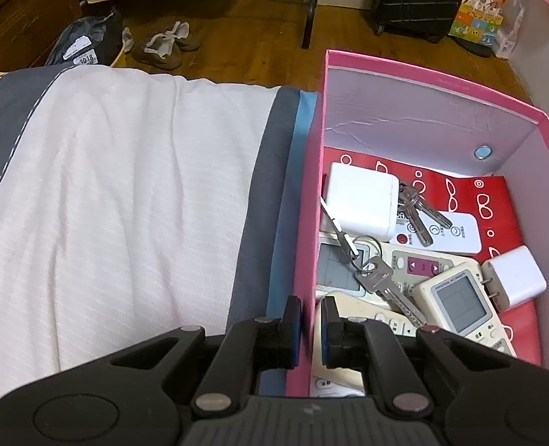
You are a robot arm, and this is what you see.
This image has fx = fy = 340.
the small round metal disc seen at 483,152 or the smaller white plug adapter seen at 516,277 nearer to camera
the smaller white plug adapter

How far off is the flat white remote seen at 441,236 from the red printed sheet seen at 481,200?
about 6.6 cm

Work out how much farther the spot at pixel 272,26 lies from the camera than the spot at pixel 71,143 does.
about 87.3 cm

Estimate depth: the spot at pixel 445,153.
about 28.3 cm

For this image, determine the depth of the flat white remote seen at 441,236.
about 25.4 cm

